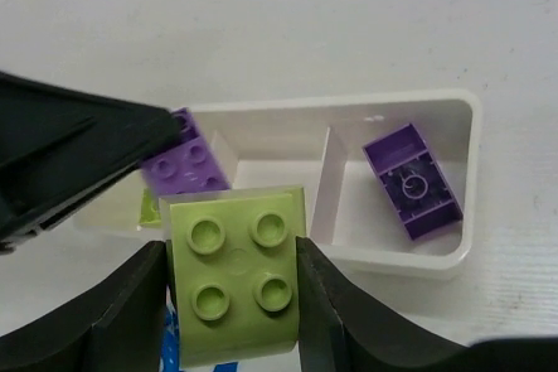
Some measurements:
The real-world width of the small purple brick at (404,167) is close to 3.0 cm.
The longest side of the small purple brick at (404,167) is approximately 5.8 cm.
Of the yellow-green brick at (234,257) and the white three-compartment tray, the one sitting further away is the white three-compartment tray.
From where the picture was taken, the small purple brick at (404,167) is about 27.1 cm away.
